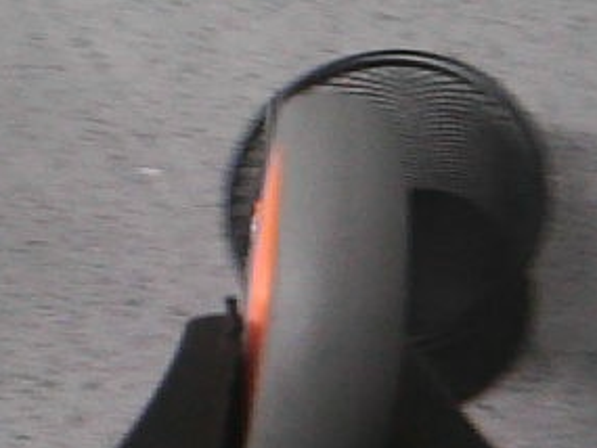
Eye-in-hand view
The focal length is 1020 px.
- Any idea how far pixel (24, 396) is from pixel (277, 438) in mm? Return JSON.
- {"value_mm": 322}
- Is pixel (440, 61) less than 700mm away from where the picture was taken? Return JSON.
- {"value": true}
- Give the depth of pixel (24, 396) relative to the camera. Give it in mm. Return JSON.
- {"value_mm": 384}
- Give me the depth of pixel (229, 26). Give it in mm. Return JSON.
- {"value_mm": 432}
- Please tell me whether pixel (543, 195) or pixel (128, 426) is farther from the camera. Return JSON.
- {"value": "pixel (128, 426)"}
